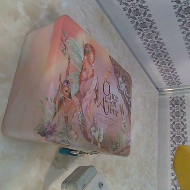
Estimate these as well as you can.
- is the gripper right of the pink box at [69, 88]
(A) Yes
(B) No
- (A) Yes
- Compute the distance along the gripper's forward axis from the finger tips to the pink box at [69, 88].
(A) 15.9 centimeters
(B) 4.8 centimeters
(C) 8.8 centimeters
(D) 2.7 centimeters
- (A) 15.9 centimeters
